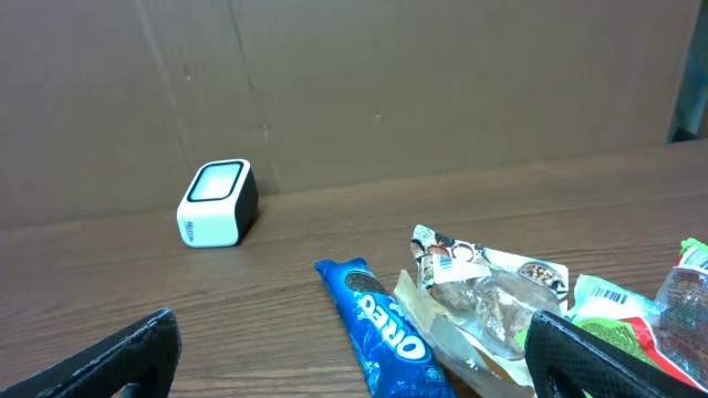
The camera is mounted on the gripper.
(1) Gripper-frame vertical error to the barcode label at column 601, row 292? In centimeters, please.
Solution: 11.5 down
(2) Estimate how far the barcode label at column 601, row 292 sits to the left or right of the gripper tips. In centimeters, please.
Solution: 19.8 to the right
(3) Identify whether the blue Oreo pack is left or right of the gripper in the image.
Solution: right
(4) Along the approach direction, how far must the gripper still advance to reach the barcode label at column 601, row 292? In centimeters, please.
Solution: 15.6
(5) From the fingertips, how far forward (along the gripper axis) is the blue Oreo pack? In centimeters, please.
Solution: 10.5
